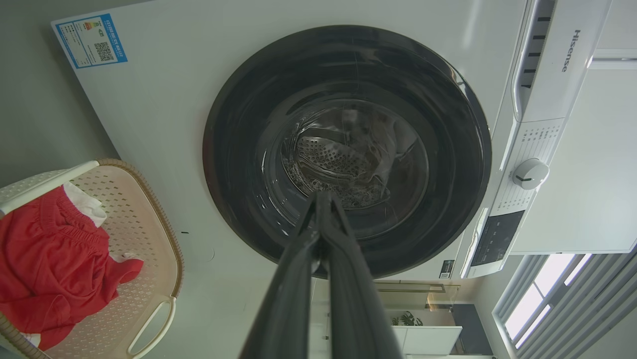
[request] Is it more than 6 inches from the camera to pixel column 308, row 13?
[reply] Yes.
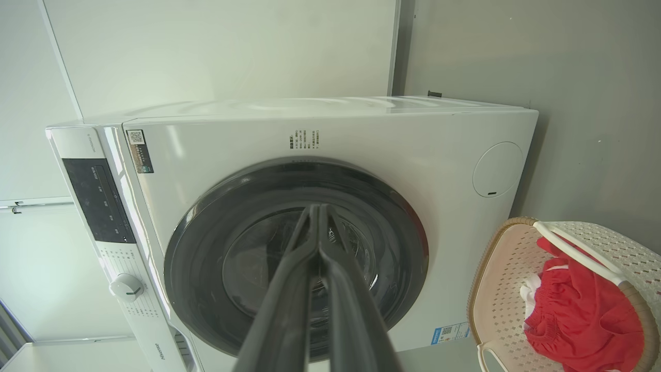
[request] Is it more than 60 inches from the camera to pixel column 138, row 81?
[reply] No.
